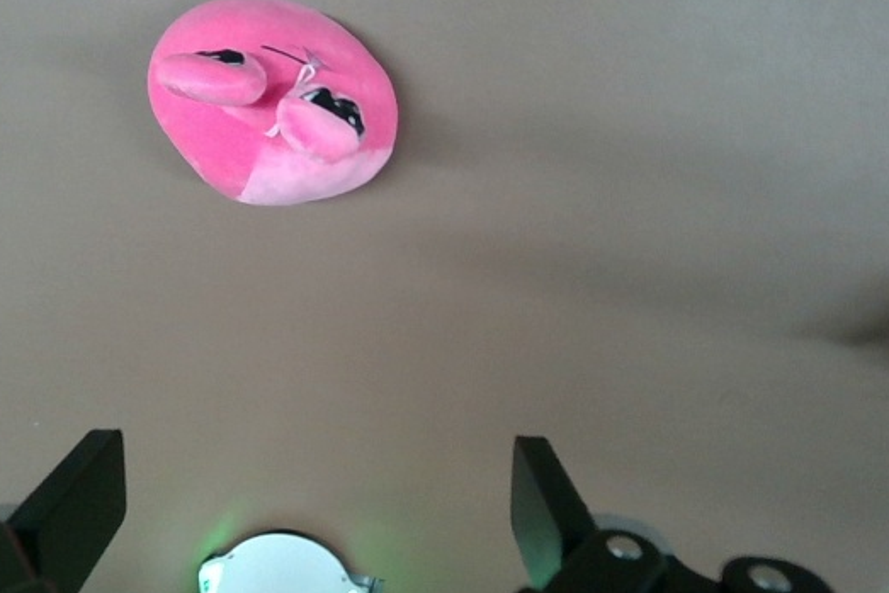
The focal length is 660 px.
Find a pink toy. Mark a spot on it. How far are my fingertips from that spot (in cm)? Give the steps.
Where the fingertips would meet: at (319, 477), depth ≈ 16.4 cm
Pink toy: at (277, 106), depth ≈ 39.6 cm
Ahead = object depth - fingertip depth = 39.6 - 16.4 = 23.2 cm
Right of the fingertips ≈ -3.9 cm
Down from the fingertips ≈ -13.6 cm
Straight-line distance = √(ahead² + right² + down²) = √(23.2² + (-3.9)² + (-13.6)²) = 27.2 cm
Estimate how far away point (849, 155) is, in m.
0.534
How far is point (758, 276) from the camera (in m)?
0.571
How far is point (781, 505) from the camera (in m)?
0.640
